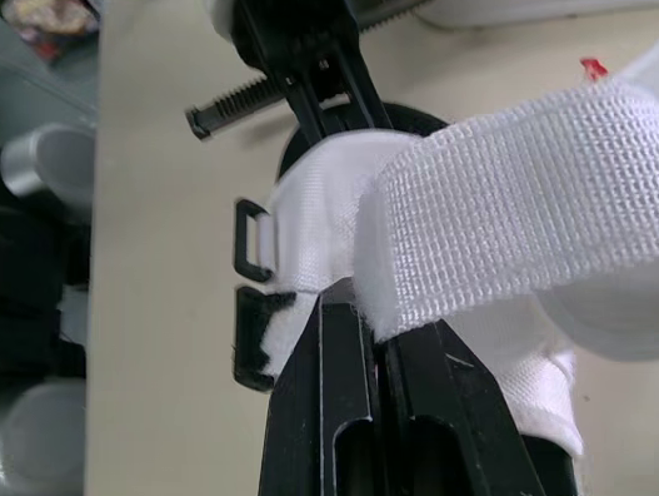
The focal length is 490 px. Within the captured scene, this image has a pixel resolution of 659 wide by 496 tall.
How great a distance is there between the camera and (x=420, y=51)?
236 millimetres

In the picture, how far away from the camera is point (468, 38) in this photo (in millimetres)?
234

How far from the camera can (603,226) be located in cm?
5.8

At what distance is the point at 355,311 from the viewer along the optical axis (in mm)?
75

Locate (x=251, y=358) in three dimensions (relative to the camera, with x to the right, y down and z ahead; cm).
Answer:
(-2.1, 2.9, 12.9)

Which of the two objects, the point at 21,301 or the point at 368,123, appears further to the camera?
the point at 21,301

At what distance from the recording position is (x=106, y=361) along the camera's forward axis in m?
0.21

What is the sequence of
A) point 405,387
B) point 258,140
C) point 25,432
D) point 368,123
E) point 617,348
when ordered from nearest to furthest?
1. point 405,387
2. point 617,348
3. point 368,123
4. point 258,140
5. point 25,432

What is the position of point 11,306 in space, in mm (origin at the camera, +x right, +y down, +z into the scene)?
(-226, 42, 347)

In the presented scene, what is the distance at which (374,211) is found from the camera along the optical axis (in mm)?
72

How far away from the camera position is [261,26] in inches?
6.61

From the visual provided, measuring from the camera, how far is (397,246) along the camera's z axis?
6.7 centimetres

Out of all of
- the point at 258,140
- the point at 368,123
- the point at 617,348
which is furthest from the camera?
the point at 258,140

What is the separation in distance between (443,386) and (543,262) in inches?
0.79

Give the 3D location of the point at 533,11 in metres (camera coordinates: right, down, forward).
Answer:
(0.095, -0.109, 0.225)

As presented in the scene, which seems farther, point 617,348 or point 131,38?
point 131,38

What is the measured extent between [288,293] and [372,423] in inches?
2.78

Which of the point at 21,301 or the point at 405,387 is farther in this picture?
the point at 21,301

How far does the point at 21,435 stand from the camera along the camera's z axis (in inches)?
12.48

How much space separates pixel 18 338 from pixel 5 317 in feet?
0.06

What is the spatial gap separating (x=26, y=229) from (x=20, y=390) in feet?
0.41

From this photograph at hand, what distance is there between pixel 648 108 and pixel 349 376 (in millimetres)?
53

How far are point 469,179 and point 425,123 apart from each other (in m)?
0.12
